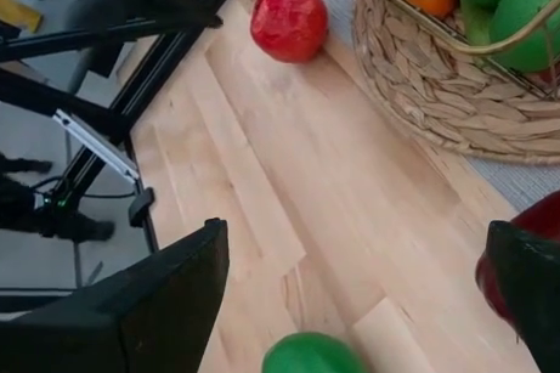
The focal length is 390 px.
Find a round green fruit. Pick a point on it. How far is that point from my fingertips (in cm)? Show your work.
Where the fingertips would meet: pixel (365, 236), depth ≈ 10.9 cm
Round green fruit: pixel (310, 359), depth ≈ 27.5 cm
Forward = object depth - fingertip depth = 27.5 - 10.9 = 16.6 cm
Right of the fingertips ≈ -2.2 cm
Down from the fingertips ≈ 11.5 cm
Straight-line distance = sqrt(forward^2 + right^2 + down^2) = sqrt(16.6^2 + (-2.2)^2 + 11.5^2) = 20.3 cm
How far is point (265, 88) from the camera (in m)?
0.47
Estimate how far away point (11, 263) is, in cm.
322.1
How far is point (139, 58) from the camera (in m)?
0.71
